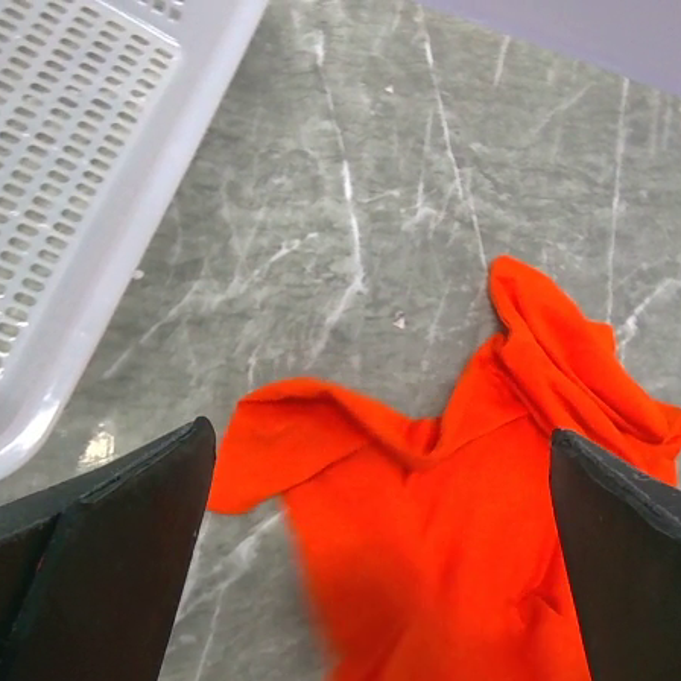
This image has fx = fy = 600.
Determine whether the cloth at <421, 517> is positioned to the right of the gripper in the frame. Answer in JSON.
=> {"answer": true}
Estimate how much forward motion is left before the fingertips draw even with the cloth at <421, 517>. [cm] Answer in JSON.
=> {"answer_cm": 9.9}
